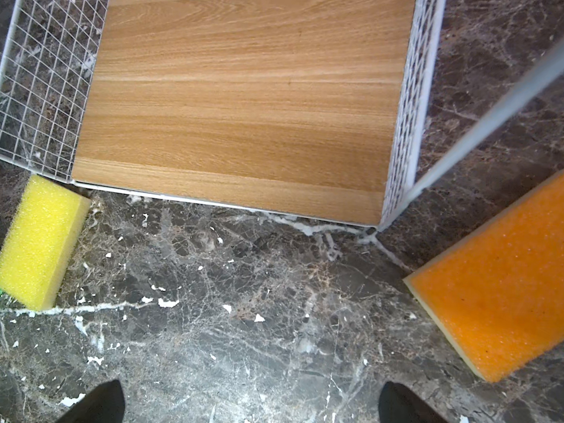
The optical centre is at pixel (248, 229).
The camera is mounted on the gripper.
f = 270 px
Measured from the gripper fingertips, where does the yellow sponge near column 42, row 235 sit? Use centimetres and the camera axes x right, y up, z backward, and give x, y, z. (-20.4, 5.8, -17.8)
